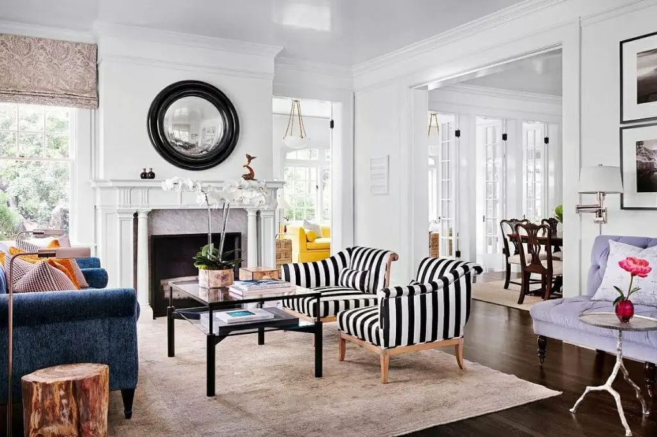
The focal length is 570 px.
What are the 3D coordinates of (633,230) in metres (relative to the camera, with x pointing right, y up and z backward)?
(2.29, -0.09, -4.30)

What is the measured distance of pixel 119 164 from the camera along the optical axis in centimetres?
579

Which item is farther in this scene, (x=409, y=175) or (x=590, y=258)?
(x=409, y=175)

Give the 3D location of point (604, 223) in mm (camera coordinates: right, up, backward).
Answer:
(2154, -38, -4473)

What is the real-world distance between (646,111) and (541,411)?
7.89 feet

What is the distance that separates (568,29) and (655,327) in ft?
9.44

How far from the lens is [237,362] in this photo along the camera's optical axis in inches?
166

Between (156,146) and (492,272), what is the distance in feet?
18.9

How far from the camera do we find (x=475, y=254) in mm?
8656

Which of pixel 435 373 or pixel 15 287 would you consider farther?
pixel 435 373

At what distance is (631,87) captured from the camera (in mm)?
4305

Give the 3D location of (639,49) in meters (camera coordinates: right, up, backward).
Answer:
(2.30, 1.25, -4.25)

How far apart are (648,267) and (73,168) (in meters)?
5.28

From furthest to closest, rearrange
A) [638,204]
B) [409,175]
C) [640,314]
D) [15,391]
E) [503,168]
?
[503,168], [409,175], [638,204], [640,314], [15,391]

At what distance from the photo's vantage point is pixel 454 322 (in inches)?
158

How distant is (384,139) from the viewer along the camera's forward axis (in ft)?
23.0

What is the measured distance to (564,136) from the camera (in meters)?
4.79

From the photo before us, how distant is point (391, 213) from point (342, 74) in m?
1.94

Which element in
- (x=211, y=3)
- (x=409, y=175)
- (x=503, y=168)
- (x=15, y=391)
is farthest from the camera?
(x=503, y=168)

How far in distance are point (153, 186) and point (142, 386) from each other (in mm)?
2684

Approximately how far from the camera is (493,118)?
28.9ft

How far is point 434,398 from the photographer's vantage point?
3.45 meters
